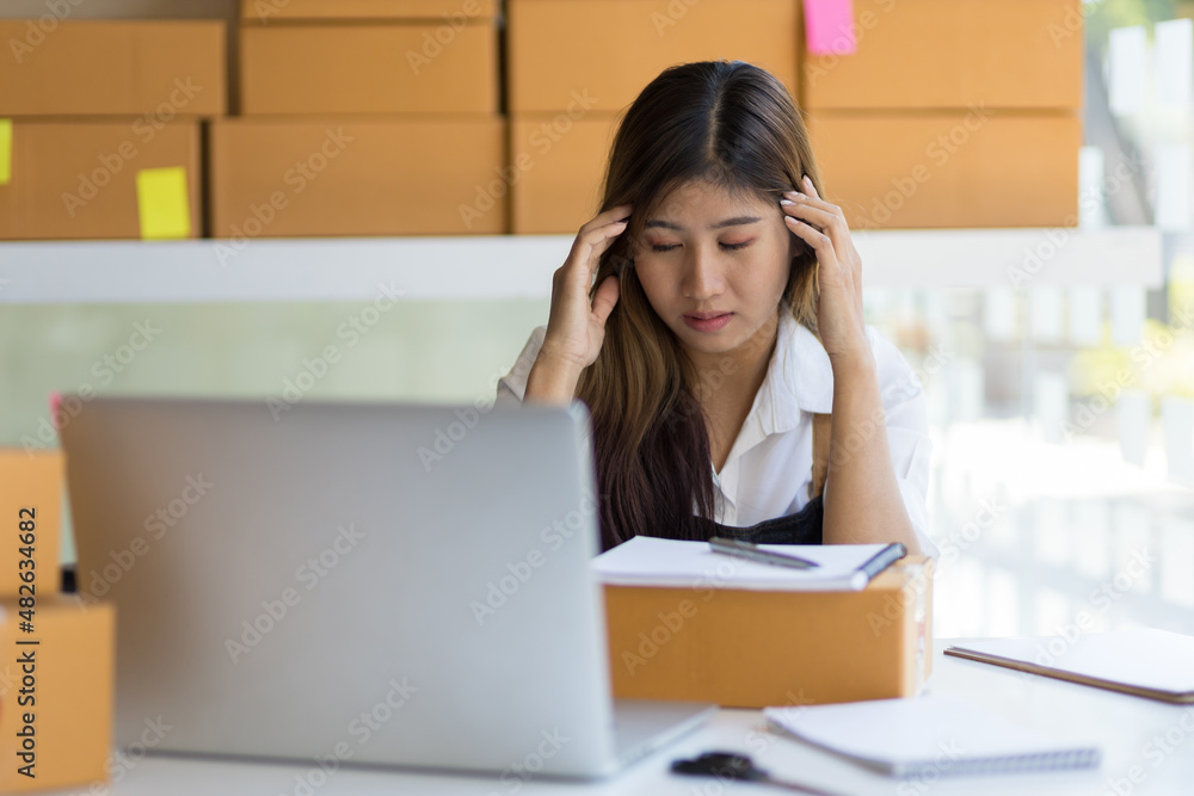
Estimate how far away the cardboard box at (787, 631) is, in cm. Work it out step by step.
Opposite edges: (609, 656), (932, 625)
Physical span ≈ 30.0 cm
Apparent span = √((932 − 609)² + (656 − 625)²) = 324 px
Focal length ≈ 2900 px
Distance = focal length × physical span ÷ apparent span = 2900 × 30.0 ÷ 324 = 268.5 cm
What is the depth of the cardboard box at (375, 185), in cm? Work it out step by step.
Opposite edges: (209, 179), (503, 176)
Physical span ≈ 35.6 cm
Apparent span = √((503 − 209)² + (179 − 176)²) = 294 px
Distance = focal length × physical span ÷ apparent span = 2900 × 35.6 ÷ 294 = 351.2 cm
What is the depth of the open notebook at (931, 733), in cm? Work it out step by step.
Opposite edges: (765, 711), (1100, 758)
Physical span ≈ 27.5 cm
Apparent span = √((1100 − 765)² + (758 − 711)²) = 338 px
Distance = focal length × physical span ÷ apparent span = 2900 × 27.5 ÷ 338 = 235.9 cm
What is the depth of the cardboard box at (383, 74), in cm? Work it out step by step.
Opposite edges: (239, 68), (497, 66)
Physical span ≈ 31.1 cm
Apparent span = √((497 − 239)² + (68 − 66)²) = 258 px
Distance = focal length × physical span ÷ apparent span = 2900 × 31.1 ÷ 258 = 349.6 cm
